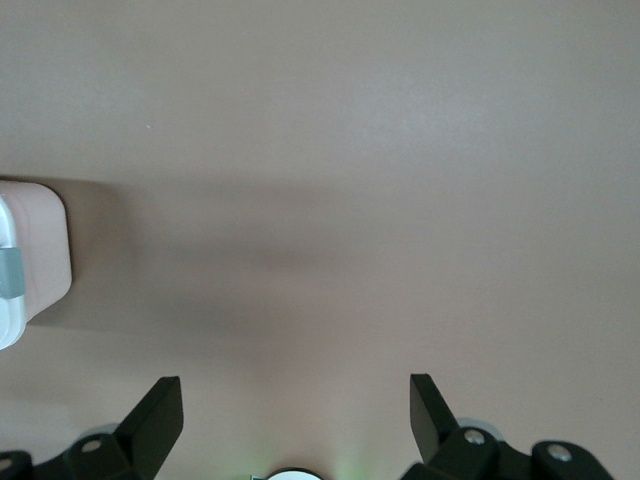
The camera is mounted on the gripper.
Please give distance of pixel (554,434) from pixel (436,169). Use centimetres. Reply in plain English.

49.7 cm

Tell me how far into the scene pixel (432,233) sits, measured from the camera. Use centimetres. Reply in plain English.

58.4 cm from the camera.

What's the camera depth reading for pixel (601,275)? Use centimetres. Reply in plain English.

It's about 57.9 cm away.

